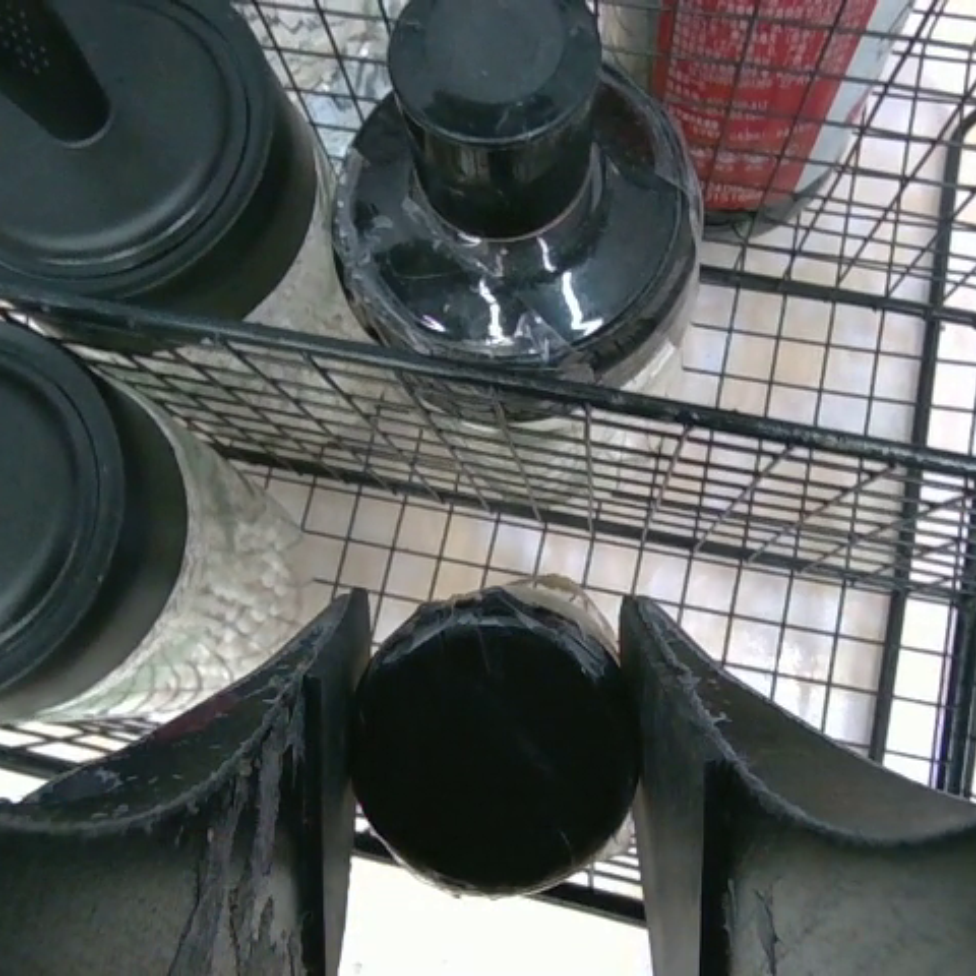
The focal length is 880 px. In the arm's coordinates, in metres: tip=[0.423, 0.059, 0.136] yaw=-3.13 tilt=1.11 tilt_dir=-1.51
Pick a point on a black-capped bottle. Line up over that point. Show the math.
Black-capped bottle: pixel (491, 763)
Where the gripper would land: (499, 614)
Error right in the picture ≈ 0.003 m
Error up in the picture ≈ -0.022 m
Picture right, in the arm's axes = (cos(yaw), sin(yaw)) = (cos(-3.13), sin(-3.13)) = (-1.000, -0.012)
Picture up, in the arm's axes = (-sin(yaw), cos(yaw)) = (0.012, -1.000)
Move = error right * picture right + error up * picture up = 0.003 * (-1.000, -0.012) + (-0.022) * (0.012, -1.000) = (-0.003, 0.022) m
Goal = tip + move = (0.423, 0.059) + (-0.003, 0.022) = (0.420, 0.081) m
Distance to move = sqrt((-0.003)^2 + 0.022^2) = 0.022 m
Lined up before moving (within 0.02 m)? 0.022 >= 0.02, so no
